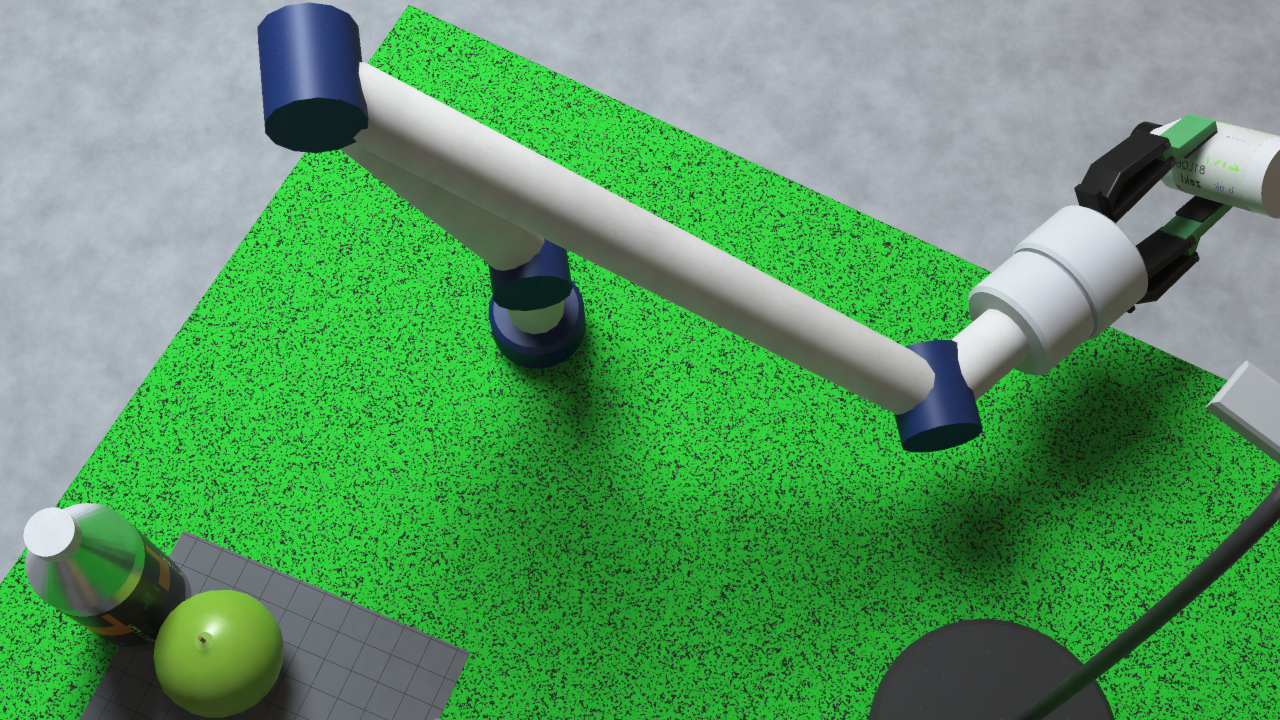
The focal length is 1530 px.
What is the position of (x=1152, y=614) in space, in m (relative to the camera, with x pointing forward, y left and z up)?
(0.722, -0.242, -0.120)

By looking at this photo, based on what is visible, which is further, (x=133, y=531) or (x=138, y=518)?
(x=138, y=518)

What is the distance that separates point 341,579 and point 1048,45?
60.30 inches

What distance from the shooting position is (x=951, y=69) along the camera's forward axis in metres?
2.213

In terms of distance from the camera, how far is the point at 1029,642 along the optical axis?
104.1 cm

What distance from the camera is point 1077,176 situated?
2.145m

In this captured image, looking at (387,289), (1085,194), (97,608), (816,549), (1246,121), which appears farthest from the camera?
(1246,121)

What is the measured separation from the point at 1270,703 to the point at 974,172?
121.3cm

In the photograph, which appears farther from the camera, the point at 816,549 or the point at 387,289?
the point at 387,289

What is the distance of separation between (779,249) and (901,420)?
0.764 ft

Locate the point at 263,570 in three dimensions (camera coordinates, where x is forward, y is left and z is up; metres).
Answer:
(1.081, 0.266, -0.149)

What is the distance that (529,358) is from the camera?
3.665ft

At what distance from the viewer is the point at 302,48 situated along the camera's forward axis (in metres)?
0.784

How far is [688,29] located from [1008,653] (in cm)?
139.5

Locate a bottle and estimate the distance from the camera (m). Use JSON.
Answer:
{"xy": [1229, 168], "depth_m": 1.029}

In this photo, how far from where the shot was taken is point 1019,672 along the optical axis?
103.4cm

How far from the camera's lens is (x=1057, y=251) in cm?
100.1

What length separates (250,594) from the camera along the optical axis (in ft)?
3.524
